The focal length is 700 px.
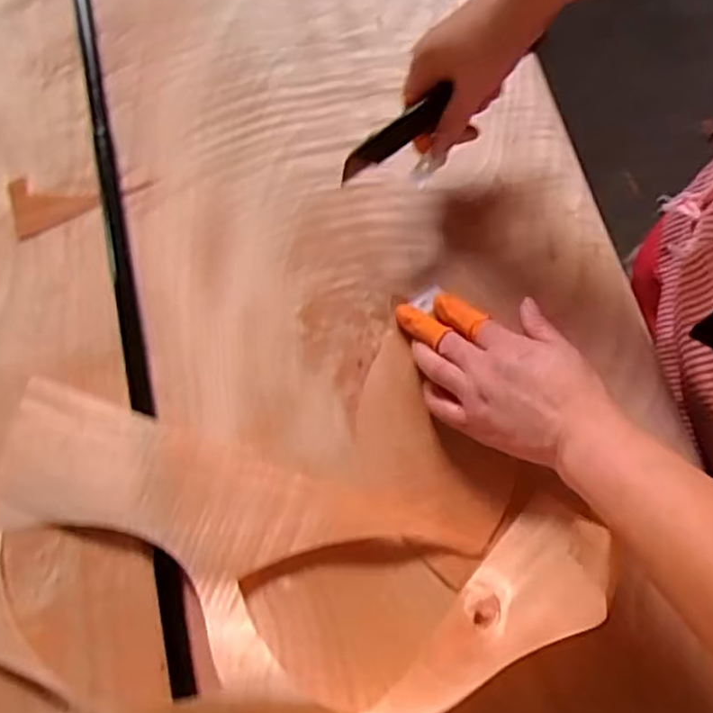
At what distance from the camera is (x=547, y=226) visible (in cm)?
53.0

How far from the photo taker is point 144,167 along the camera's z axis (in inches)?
21.61

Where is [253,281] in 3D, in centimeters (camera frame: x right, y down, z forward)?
(-7.7, -5.6, 52.5)

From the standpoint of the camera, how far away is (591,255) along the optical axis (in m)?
0.526

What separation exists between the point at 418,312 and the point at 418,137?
12.3cm

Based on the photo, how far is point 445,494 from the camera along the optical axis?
481mm

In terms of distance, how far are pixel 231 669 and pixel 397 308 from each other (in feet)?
0.850

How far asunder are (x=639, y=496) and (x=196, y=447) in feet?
0.938

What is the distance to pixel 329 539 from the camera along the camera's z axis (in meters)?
0.471

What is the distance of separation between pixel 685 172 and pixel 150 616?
1258 mm

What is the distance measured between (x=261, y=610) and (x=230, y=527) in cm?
5.8

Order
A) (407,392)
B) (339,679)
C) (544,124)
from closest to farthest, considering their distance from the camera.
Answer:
(339,679) < (407,392) < (544,124)

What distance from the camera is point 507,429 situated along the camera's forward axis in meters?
0.441

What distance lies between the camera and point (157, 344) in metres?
0.511

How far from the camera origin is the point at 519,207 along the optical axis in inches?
21.11

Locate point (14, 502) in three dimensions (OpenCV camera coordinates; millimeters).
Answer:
(-241, 103, 498)

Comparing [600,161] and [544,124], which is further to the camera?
[600,161]

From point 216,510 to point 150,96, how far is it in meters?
0.330

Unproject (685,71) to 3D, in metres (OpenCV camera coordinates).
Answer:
(0.589, -0.510, 1.248)

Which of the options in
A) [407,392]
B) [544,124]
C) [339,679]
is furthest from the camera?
[544,124]

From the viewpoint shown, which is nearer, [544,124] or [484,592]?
[484,592]

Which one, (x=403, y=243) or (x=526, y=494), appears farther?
(x=403, y=243)

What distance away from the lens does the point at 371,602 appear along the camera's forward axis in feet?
1.556
